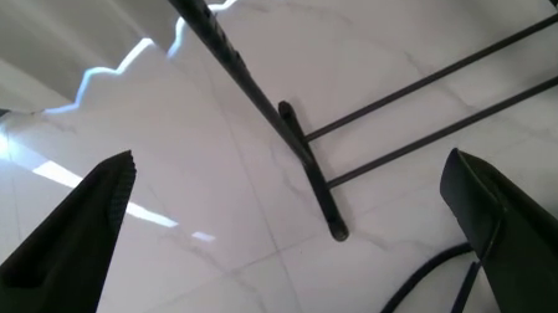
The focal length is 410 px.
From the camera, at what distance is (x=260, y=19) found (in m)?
1.270

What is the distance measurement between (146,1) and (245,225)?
28.36 inches

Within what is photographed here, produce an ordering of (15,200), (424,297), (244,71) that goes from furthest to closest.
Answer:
(15,200)
(424,297)
(244,71)

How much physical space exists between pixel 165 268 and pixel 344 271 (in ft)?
1.582

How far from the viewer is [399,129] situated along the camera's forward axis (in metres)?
1.040

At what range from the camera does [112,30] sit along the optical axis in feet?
4.064

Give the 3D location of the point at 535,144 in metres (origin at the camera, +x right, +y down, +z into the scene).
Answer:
(0.580, -0.026, 0.945)

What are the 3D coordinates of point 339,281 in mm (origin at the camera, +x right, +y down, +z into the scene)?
(143, 297, 955)

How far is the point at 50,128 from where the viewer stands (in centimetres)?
135.9

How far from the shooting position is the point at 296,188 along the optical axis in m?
1.059

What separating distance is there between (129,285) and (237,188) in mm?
408

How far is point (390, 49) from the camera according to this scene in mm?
1122

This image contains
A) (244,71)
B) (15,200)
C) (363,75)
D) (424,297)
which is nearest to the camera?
(244,71)

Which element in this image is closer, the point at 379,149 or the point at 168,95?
the point at 379,149

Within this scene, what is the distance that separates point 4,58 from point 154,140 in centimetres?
48.3

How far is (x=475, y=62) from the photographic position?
3.423 ft

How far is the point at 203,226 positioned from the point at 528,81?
2.913ft

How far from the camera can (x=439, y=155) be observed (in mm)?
984

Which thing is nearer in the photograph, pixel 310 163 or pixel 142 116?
pixel 310 163

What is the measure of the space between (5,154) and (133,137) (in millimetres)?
533

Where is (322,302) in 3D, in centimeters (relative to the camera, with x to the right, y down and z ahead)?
(10.2, 34.7, 94.8)

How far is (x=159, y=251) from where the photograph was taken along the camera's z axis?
1.099 metres

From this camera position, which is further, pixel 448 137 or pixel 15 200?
pixel 15 200
